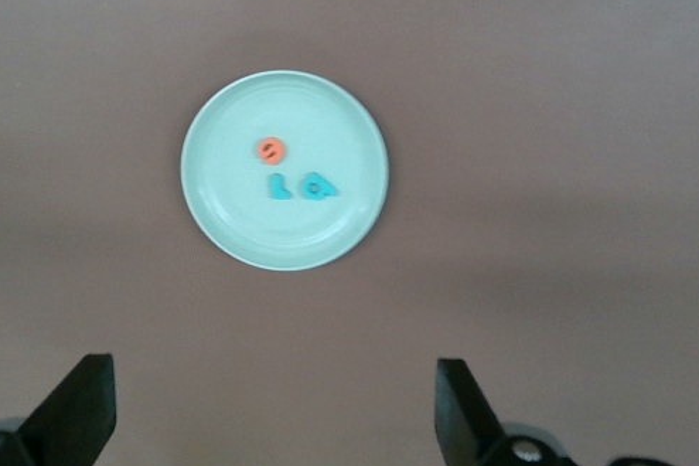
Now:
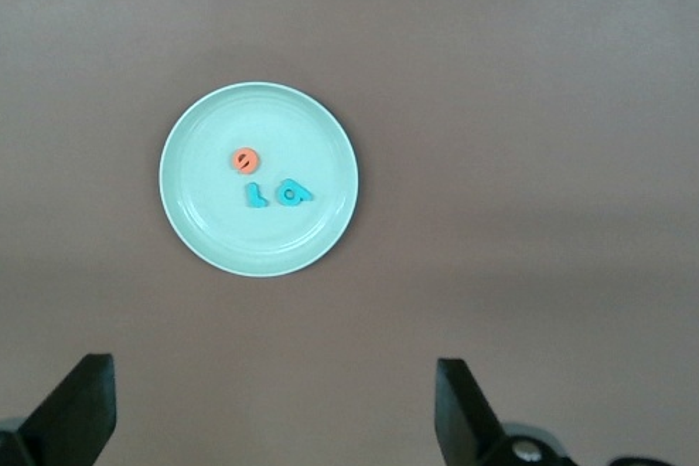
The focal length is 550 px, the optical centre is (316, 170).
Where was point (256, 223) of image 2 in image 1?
[277, 215]
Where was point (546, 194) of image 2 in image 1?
[577, 207]
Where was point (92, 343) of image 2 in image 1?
[101, 324]
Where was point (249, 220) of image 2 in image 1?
[271, 211]
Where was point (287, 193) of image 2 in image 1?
[312, 186]
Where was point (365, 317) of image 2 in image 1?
[381, 318]
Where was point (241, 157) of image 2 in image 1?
[267, 147]
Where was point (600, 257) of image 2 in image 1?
[626, 274]
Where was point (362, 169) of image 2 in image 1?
[392, 168]
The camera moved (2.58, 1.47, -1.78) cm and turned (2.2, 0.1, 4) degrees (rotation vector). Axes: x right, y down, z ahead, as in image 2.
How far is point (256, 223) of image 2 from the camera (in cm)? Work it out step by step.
In image 1: (277, 215)
Lens distortion: small
Without the rotation = (277, 215) rotated by (-2.2, -0.1, -4) degrees = (280, 239)
Shift in x = 280 - 256 = 24 px
Pixels from centre = 280 - 316 = -36 px
Depth = (focal length × move right - pixels from centre × move ahead) / shift = (550 × 2.58 - (-36) × (-1.78)) / 24 = (1419 - 64.08) / 24 = 1354.92 / 24 = 56.5 cm
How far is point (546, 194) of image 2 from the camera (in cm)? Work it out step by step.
In image 1: (577, 207)
Lens distortion: small
Without the rotation = (577, 207) rotated by (-2.2, -0.1, -4) degrees = (579, 210)
Shift in x = 579 - 546 = 33 px
Pixels from centre = 579 - 316 = 263 px
Depth = (focal length × move right - pixels from centre × move ahead) / shift = (550 × 2.58 - 263 × (-1.78)) / 33 = (1419 - (-468.14)) / 33 = 1887.14 / 33 = 57.2 cm
